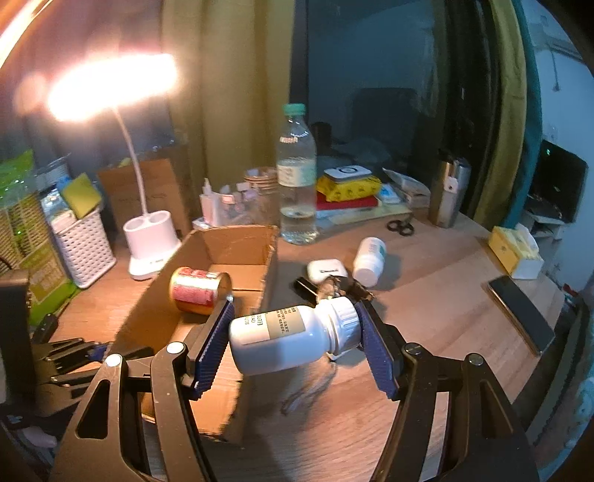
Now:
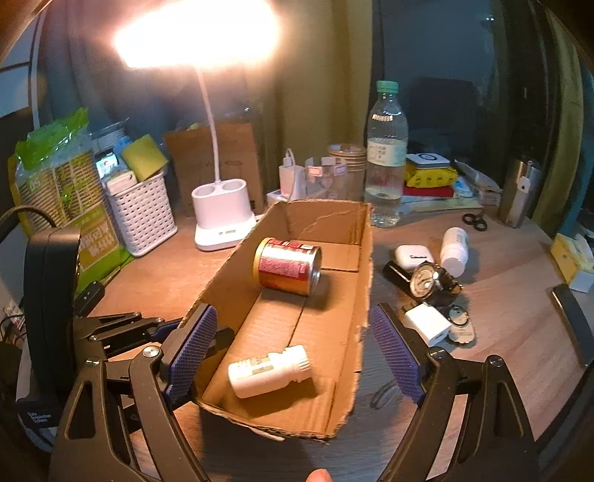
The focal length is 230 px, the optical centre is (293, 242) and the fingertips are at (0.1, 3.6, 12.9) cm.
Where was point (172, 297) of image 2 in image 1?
[112, 324]
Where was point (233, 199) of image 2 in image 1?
[160, 230]
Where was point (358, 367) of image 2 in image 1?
[240, 377]
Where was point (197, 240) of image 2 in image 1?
[131, 271]
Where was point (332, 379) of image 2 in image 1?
[227, 388]
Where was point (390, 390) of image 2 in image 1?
[299, 398]
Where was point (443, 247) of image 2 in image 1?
[356, 259]
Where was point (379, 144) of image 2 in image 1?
[286, 167]
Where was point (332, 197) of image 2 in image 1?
[247, 221]
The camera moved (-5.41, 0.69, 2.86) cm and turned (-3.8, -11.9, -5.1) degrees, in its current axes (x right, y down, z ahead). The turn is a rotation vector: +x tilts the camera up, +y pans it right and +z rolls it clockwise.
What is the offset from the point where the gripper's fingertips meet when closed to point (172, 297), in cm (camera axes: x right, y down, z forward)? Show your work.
Same point in image 1: (112, 324)
Lens distortion: too large to triangulate
Estimated depth ≈ 25.7 cm
Right of the camera ≈ -15.4 cm
Down from the camera ≈ 7.1 cm
From the fingertips = (right, down, depth) - fingertips = (-15.4, 7.1, 25.7) - (0.1, 3.6, 12.9) = (-15.5, 3.5, 12.8) cm
Would the fingertips close on that exact spot? no
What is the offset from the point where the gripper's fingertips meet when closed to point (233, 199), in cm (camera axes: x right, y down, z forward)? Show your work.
Same point in image 1: (160, 230)
Lens distortion: too large to triangulate
Estimated depth ≈ 34.6 cm
Right of the camera ≈ -9.4 cm
Down from the camera ≈ -6.7 cm
From the fingertips = (right, down, depth) - fingertips = (-9.4, -6.7, 34.6) - (0.1, 3.6, 12.9) = (-9.5, -10.3, 21.7) cm
Would the fingertips close on that exact spot? no
